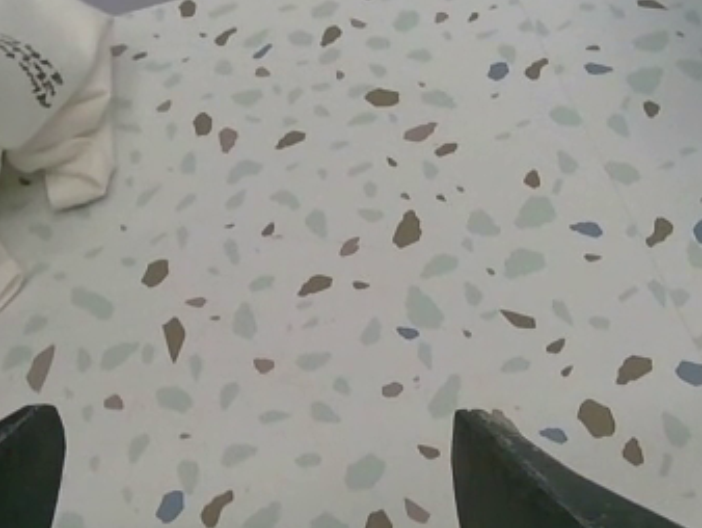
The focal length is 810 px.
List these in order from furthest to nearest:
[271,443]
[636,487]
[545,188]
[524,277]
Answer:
[545,188], [524,277], [271,443], [636,487]

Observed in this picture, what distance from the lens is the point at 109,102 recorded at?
1.636 ft

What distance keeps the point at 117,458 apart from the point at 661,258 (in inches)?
11.19

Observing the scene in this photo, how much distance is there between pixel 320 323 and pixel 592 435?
0.459ft

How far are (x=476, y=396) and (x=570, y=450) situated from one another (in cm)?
4.8

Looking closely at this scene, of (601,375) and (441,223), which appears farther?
(441,223)

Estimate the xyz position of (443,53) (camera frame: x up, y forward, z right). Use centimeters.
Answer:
(13.1, 51.4, 5.7)

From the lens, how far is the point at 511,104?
1.579 feet

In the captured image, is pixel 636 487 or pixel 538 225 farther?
pixel 538 225

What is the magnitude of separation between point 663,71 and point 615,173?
82mm

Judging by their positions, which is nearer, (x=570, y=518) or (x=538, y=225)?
(x=570, y=518)

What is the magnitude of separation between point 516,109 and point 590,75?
0.049 m

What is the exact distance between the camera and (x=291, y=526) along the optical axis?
35.4cm

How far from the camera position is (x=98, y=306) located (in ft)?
1.431

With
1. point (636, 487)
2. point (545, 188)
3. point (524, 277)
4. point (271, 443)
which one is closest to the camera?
point (636, 487)

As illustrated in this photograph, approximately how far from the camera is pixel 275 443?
0.378 meters

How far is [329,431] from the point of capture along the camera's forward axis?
1.240 feet

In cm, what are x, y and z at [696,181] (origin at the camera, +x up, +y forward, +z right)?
(4.2, 43.3, 17.9)

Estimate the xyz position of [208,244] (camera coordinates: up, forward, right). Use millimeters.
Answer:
(11, 451, -80)

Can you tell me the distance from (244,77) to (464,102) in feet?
0.470

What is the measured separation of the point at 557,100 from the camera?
478mm

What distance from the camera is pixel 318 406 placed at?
15.19 inches

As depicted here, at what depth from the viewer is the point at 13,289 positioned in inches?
17.60
